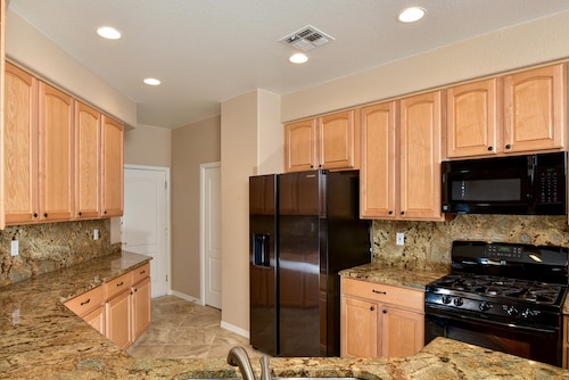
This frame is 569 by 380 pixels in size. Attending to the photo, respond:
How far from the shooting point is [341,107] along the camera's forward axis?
3.31 metres

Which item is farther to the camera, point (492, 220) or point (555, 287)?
point (492, 220)

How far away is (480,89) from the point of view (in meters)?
2.56

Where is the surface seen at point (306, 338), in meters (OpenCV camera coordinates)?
(0.20, 1.32, 2.95)

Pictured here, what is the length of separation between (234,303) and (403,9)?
3.22 m

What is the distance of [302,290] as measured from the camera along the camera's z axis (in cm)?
299

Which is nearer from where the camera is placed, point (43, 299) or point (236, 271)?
point (43, 299)

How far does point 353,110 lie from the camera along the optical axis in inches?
128

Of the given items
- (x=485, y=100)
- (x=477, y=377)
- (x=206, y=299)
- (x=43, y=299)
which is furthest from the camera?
(x=206, y=299)

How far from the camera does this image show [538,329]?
6.48ft

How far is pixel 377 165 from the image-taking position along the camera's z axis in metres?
3.07

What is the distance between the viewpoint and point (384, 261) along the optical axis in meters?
3.29

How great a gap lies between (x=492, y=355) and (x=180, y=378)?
107 cm

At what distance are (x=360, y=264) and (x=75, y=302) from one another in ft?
7.72

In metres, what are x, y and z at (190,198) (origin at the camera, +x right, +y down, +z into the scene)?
(-1.43, 0.14, 5.17)

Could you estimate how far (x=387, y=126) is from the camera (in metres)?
3.02

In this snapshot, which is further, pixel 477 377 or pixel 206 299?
pixel 206 299

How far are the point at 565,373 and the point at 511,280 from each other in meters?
1.66

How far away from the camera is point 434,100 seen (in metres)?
2.77

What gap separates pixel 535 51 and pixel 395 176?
1.24 m

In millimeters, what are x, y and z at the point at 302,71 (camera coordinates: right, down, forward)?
(160, -1082, 3187)

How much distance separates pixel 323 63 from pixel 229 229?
2027 millimetres

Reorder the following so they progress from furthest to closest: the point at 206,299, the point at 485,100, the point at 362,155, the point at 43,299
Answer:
the point at 206,299 → the point at 362,155 → the point at 485,100 → the point at 43,299
